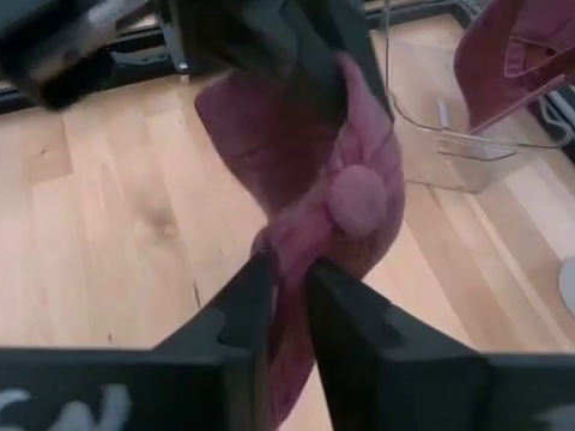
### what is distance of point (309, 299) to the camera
The camera is 101 mm from point (309, 299).

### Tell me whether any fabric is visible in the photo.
Yes, there is pinkish-purple fabric in view.

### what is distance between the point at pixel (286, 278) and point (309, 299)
Best guess: 8 mm.

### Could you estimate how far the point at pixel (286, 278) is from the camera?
104 mm from the camera.

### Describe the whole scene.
A dark gripper is over a light wooden surface, with a crumpled piece of pinkish-purple cloth in the middle of the view. In the upper right, more cloth of a similar colour hangs over a clear container. Dark bars or rails run along the far edge of the surface.

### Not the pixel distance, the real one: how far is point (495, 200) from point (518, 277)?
roughly 92 mm

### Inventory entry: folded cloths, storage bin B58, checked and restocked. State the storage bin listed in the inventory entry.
The storage bin listed is B58.

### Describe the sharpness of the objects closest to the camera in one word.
Blurry

